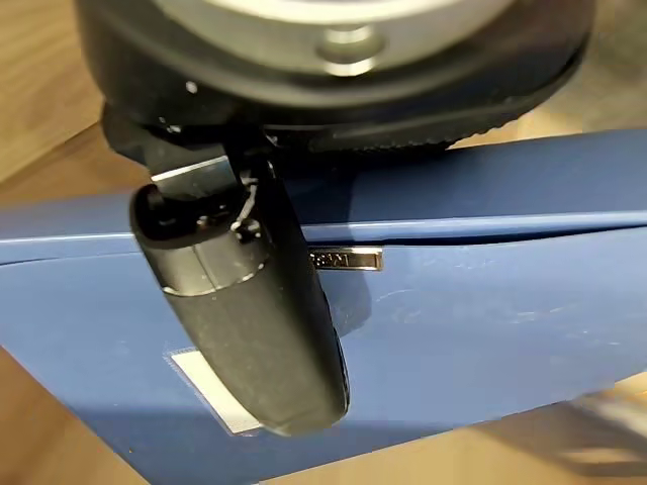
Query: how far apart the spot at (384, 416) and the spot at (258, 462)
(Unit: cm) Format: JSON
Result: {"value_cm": 8.9}
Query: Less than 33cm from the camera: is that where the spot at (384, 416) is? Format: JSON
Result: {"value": true}
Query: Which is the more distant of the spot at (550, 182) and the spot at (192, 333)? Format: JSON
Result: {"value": "spot at (550, 182)"}
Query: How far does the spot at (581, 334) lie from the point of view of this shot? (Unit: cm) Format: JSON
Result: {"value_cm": 12.0}
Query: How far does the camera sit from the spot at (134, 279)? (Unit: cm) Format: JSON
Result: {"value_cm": 10.2}
